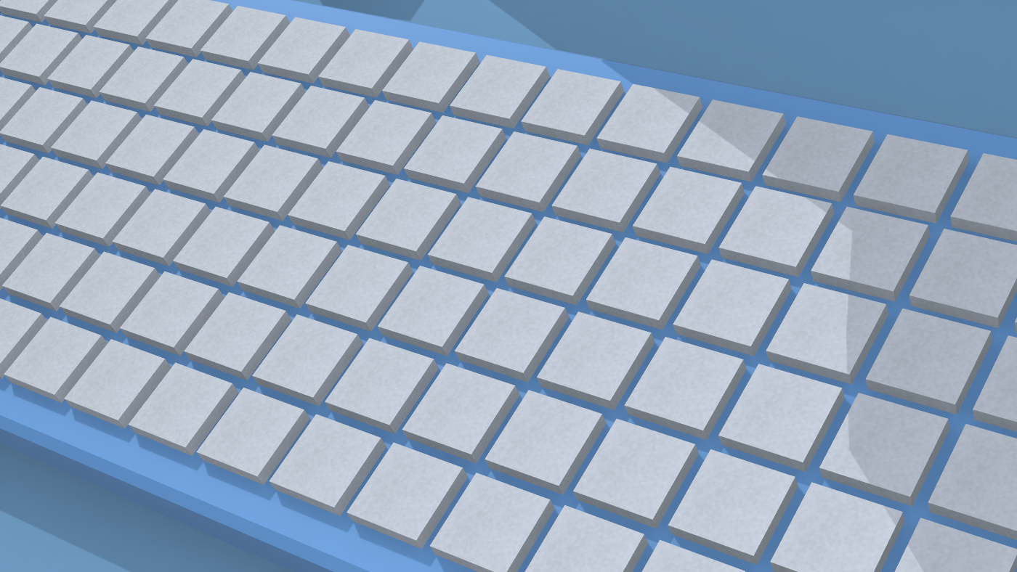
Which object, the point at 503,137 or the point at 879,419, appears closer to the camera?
the point at 879,419

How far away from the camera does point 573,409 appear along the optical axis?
0.296 m

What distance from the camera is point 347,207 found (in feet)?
1.142

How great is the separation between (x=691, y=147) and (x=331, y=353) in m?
0.082

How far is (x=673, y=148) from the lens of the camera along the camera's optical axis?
333mm

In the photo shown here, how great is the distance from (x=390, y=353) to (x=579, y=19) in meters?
0.115

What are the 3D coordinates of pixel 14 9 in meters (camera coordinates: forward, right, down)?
(0.436, -0.131, -0.073)

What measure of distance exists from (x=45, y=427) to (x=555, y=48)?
0.479 ft

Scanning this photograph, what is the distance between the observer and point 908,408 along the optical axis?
27.6 cm

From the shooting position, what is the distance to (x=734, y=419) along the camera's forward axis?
28.5cm

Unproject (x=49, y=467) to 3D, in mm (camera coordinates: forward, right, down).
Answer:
(354, -99, 39)

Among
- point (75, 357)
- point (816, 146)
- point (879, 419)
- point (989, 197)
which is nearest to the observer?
point (879, 419)

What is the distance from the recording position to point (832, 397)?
28.1cm

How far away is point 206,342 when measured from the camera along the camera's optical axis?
0.336 metres

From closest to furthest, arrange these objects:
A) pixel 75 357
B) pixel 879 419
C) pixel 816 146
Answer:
pixel 879 419 < pixel 816 146 < pixel 75 357

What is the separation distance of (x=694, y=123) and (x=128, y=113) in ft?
0.458

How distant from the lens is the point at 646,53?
0.380 m

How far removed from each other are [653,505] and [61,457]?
0.426ft

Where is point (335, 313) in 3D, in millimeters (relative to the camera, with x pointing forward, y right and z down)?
(330, -35, 6)

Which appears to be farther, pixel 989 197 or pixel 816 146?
pixel 816 146

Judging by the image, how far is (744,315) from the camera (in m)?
0.298

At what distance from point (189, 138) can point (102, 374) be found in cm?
6.8

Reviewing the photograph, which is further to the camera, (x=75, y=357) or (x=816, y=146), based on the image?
(x=75, y=357)
